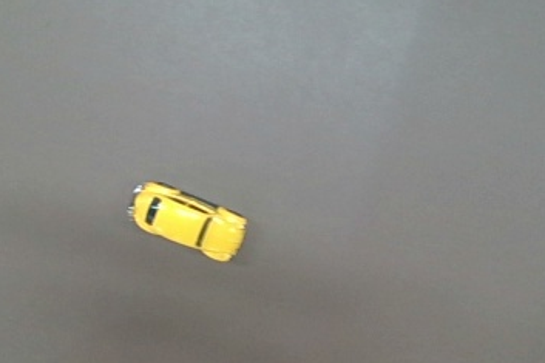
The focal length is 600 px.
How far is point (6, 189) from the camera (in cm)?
57.4
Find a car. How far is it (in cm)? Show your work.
Position in the image: (189, 223)
Edges: (133, 198), (243, 243)
Span in pixels = sqrt((243 - 133)^2 + (243 - 198)^2) = 119 px
True span: about 11.0 cm
Depth = focal length * true span / span in pixels = 600 * 11.0 / 119 = 55.5 cm
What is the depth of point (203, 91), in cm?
54.4
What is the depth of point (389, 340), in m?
0.59
